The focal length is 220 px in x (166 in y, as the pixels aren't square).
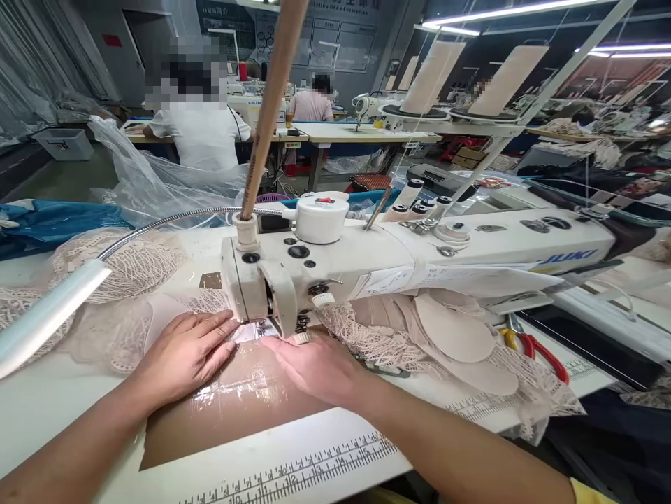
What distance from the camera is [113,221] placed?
0.373 m

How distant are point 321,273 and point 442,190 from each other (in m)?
0.725

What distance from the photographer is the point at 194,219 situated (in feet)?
1.389

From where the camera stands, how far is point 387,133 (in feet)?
5.252

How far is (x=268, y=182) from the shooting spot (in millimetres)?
1842

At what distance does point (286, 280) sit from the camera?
11.2 cm

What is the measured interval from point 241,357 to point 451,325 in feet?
0.969

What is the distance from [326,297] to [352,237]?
8.0 cm

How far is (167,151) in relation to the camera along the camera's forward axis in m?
1.203

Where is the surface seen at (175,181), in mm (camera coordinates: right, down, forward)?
(-376, -221, 449)

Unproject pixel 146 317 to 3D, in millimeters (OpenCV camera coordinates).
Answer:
(-247, 115, 241)

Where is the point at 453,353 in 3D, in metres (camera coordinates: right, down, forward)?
(0.156, 0.183, 0.336)

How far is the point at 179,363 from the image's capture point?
0.208 metres

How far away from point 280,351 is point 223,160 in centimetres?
106.2

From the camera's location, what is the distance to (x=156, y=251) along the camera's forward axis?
0.342 meters

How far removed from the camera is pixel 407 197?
0.507 metres
